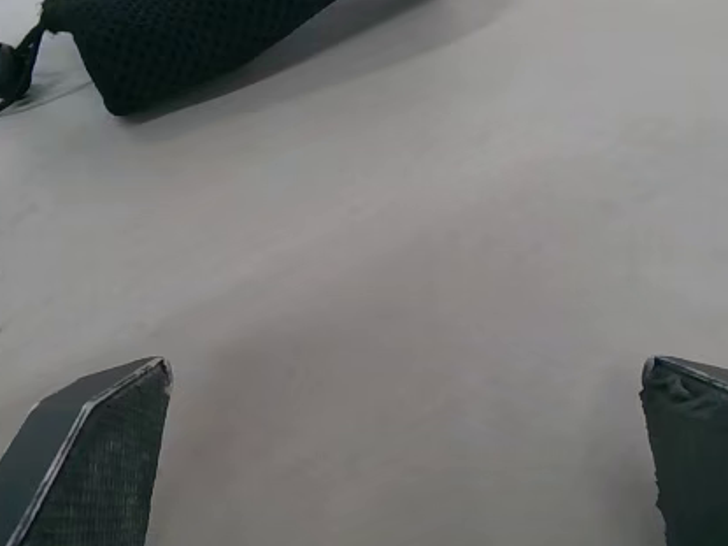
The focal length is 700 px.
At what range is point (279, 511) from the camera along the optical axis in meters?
0.099

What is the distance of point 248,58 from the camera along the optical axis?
20.8 cm

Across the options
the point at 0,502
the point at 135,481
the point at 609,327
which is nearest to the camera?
the point at 0,502

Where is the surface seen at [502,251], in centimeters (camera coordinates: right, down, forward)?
(2.7, -0.4, 13.8)

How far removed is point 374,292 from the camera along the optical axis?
5.20 inches

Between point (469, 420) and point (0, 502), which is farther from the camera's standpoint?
point (469, 420)

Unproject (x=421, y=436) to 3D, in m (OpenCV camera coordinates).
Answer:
(0.009, 0.025, 0.108)

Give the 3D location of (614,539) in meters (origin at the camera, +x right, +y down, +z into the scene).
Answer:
(0.034, 0.036, 0.093)

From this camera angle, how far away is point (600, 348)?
11.9cm

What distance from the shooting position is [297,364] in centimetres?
12.0

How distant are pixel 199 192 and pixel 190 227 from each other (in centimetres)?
1.4

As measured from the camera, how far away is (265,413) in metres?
0.113

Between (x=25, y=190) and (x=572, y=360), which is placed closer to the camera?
(x=572, y=360)

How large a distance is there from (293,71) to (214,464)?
136mm

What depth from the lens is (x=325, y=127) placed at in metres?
0.181

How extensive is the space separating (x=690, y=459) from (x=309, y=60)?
0.164 m

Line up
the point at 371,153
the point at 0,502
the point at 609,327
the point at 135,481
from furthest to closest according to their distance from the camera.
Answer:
the point at 371,153 → the point at 609,327 → the point at 135,481 → the point at 0,502

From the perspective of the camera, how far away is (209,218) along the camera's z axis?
0.502ft

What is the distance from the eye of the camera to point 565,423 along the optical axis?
10.7 cm

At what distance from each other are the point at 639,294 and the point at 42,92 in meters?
0.176

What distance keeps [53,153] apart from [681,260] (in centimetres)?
15.0

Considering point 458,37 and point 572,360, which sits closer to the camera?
point 572,360

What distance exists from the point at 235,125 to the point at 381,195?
5.3 centimetres
